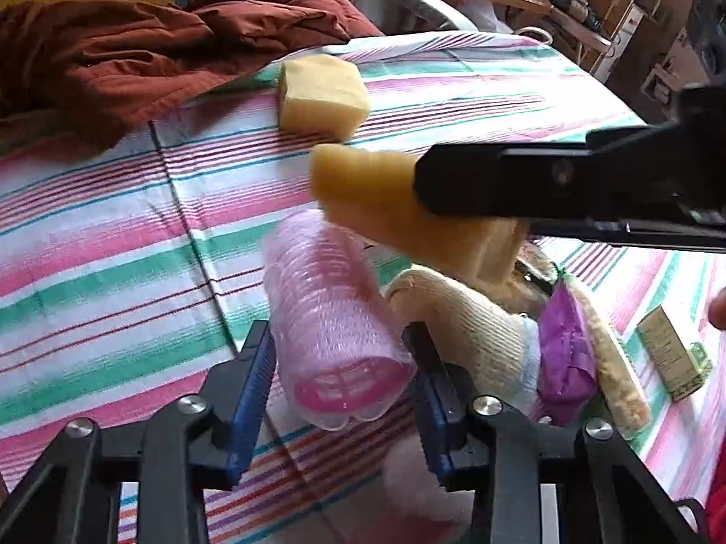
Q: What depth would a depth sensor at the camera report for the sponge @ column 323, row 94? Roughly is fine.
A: approx. 24 centimeters
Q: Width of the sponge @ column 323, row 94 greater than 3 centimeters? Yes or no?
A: yes
